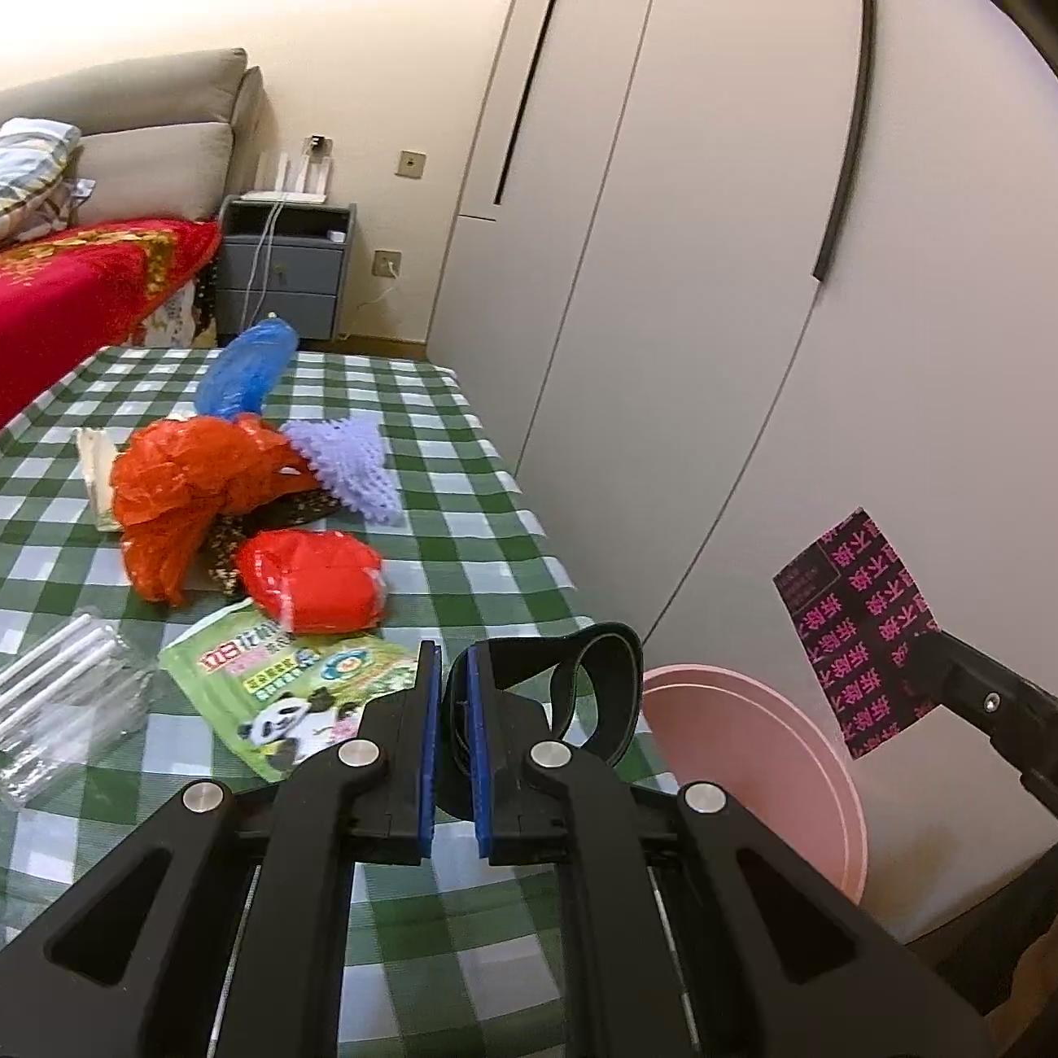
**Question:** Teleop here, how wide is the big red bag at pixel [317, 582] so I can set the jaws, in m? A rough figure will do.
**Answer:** 0.08 m.

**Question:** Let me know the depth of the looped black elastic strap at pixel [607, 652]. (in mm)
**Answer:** 128 mm.

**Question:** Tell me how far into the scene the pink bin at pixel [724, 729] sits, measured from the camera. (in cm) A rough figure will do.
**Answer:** 35 cm.

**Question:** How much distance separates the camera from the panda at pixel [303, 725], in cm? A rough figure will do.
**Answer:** 19 cm.

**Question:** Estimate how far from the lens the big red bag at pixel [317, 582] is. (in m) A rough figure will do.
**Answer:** 0.24 m.

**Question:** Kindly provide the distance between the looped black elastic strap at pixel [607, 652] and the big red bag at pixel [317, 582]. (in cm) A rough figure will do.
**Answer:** 16 cm.

